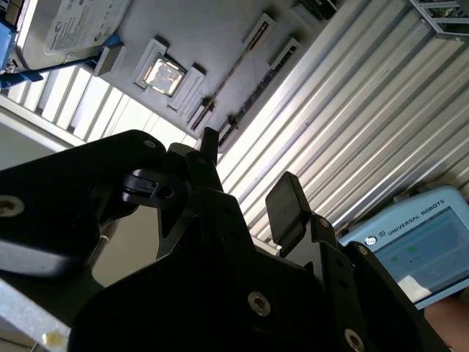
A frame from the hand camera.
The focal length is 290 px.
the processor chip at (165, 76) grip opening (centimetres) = 3.4
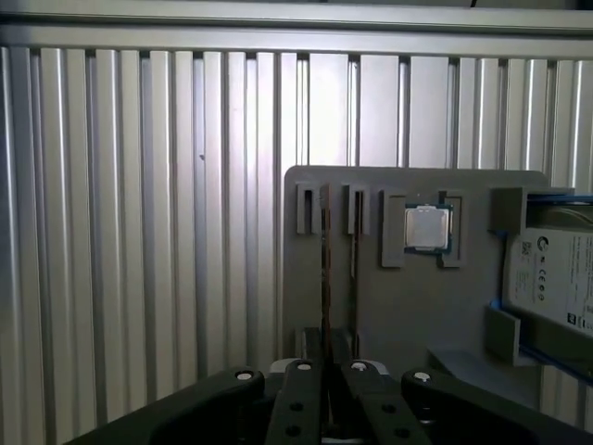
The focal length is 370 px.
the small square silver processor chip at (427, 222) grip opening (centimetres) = 3.3
